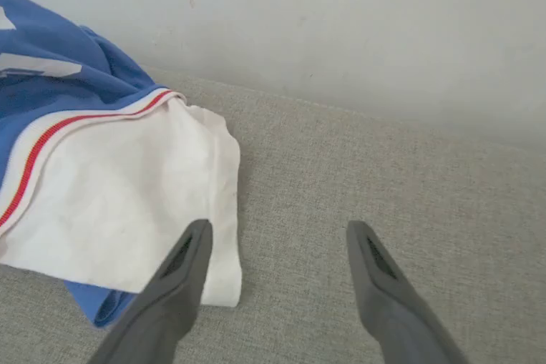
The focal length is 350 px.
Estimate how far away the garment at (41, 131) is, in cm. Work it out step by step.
Actual span ≈ 14.2 cm
Endpoints: (1, 263), (75, 25)
Apparent span = √((75 - 1)² + (263 - 25)²) = 249 px
Distance from the camera = focal length × actual span / apparent span = 350 × 14.2 / 249 = 20.0 cm
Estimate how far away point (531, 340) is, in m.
0.177
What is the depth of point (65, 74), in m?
0.197
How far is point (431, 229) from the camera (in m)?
0.208
